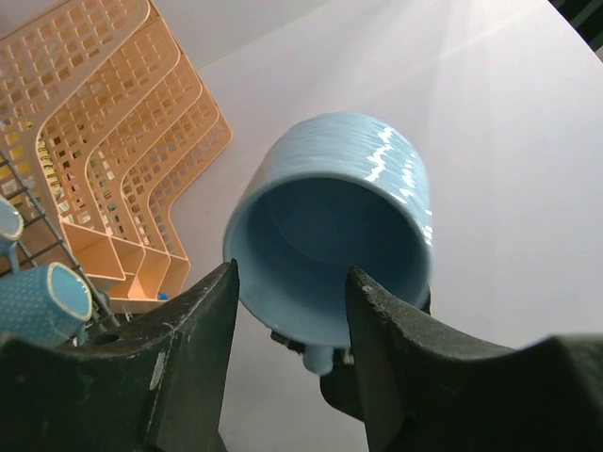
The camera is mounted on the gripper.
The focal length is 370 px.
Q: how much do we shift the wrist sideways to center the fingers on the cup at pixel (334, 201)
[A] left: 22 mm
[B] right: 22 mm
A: B
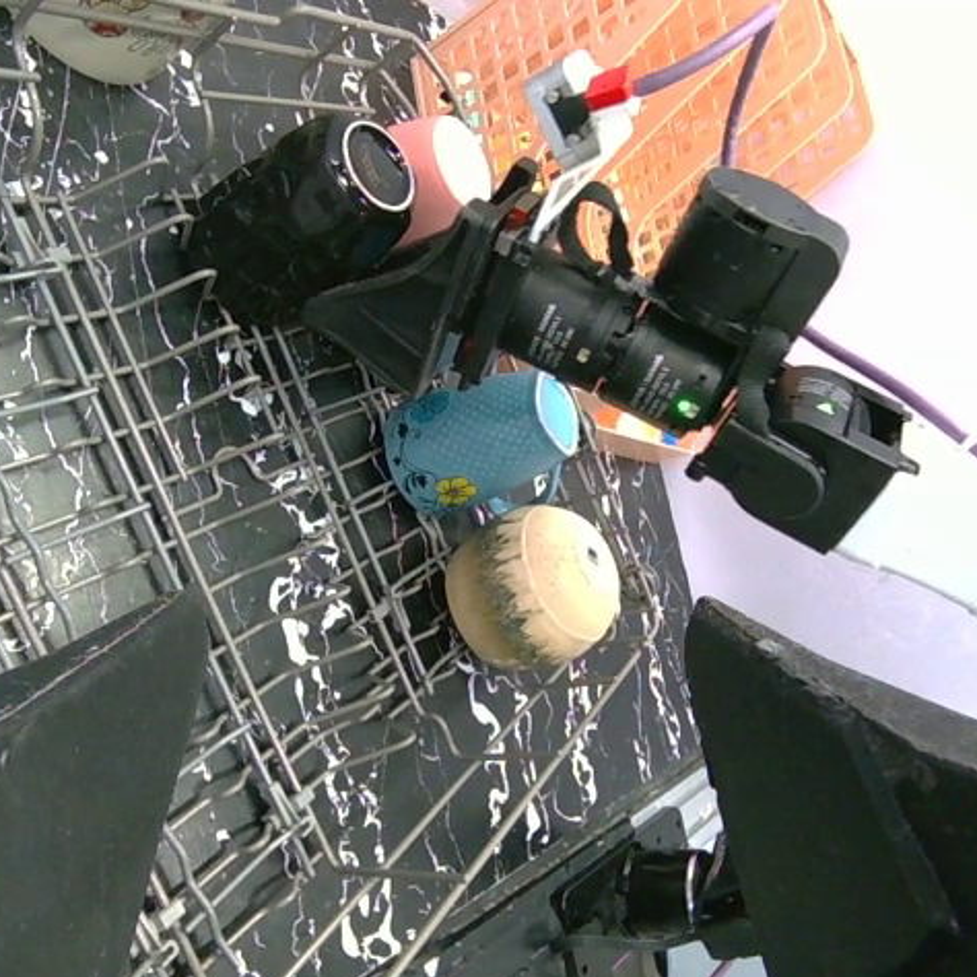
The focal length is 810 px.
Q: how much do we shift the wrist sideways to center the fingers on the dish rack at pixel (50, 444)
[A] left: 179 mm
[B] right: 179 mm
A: A
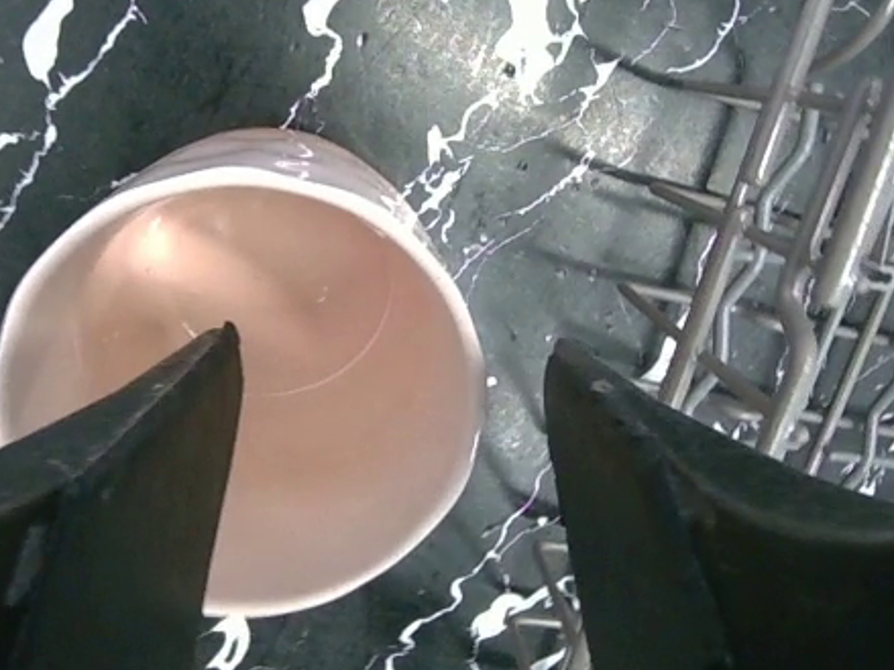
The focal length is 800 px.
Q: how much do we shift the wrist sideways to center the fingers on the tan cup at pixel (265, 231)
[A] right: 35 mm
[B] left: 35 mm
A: B
